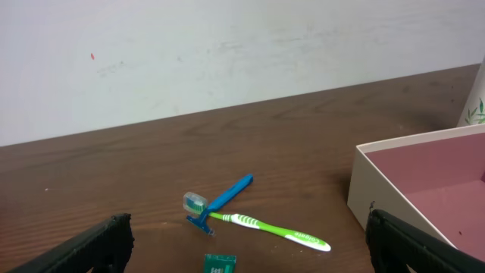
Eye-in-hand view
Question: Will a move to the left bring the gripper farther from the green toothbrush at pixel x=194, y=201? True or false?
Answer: false

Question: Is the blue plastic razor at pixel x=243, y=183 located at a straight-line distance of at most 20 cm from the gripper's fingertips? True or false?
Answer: false

